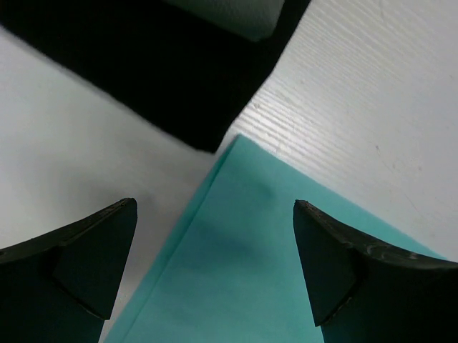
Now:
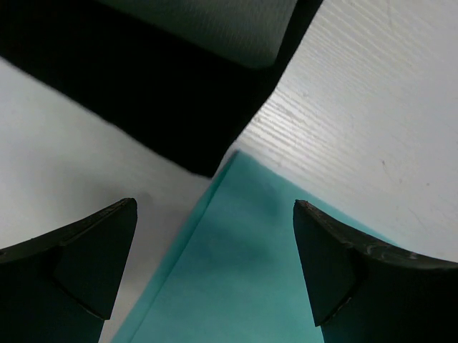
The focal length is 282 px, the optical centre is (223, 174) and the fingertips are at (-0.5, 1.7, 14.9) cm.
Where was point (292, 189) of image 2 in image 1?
[290, 173]
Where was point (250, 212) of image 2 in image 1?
[250, 195]
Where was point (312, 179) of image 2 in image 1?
[309, 163]
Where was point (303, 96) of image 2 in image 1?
[300, 83]
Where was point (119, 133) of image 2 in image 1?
[128, 116]
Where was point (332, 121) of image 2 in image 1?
[328, 107]
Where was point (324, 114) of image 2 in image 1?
[320, 101]
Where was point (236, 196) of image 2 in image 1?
[236, 179]
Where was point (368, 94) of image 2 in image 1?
[363, 82]
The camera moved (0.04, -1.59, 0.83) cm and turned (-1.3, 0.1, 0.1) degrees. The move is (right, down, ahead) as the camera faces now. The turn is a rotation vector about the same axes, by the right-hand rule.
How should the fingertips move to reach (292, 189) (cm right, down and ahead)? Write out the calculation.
In image 1: (290, 173)
Lens distortion: small
With the camera's turn undone = (290, 173) rotated by (1.3, -0.1, -0.1) degrees = (289, 166)
Parallax in y = 166 − 189 = -23 px
Pixels from centre = 166 − 174 = -8 px
Depth = (focal length × move down − pixels from centre × move ahead) / parallax = (282 × (-1.59) − (-8) × 0.83) / (-23) = (-448.38 − (-6.64)) / (-23) = -441.74 / (-23) = 19.2 cm
Right of the camera = (x − centre x) × depth / focal length = (292 − 223) × 19.2 / 282 = 4.7 cm
Down from the camera = (y − centre y) × depth / focal length = (189 − 174) × 19.2 / 282 = 1.0 cm
From the fingertips = (right, down, depth) − fingertips = (4.7, 1.0, 19.2) − (-0.5, 1.7, 14.9) = (5.2, -0.7, 4.3) cm
If I closed now, would that point be between the fingertips? no
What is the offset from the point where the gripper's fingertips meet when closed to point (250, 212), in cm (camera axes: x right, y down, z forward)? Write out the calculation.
In image 1: (250, 195)
Lens distortion: small
With the camera's turn undone = (250, 195) rotated by (1.3, -0.1, -0.1) degrees = (249, 189)
Parallax in y = 189 − 212 = -23 px
Pixels from centre = 189 − 174 = 15 px
Depth = (focal length × move down − pixels from centre × move ahead) / parallax = (282 × (-1.59) − 15 × 0.83) / (-23) = (-448.38 − 12.45) / (-23) = -460.83 / (-23) = 20.0 cm
Right of the camera = (x − centre x) × depth / focal length = (250 − 223) × 20.0 / 282 = 1.9 cm
Down from the camera = (y − centre y) × depth / focal length = (212 − 174) × 20.0 / 282 = 2.7 cm
From the fingertips = (right, down, depth) − fingertips = (1.9, 2.7, 20.0) − (-0.5, 1.7, 14.9) = (2.4, 1.0, 5.1) cm
If I closed now, would that point be between the fingertips? no
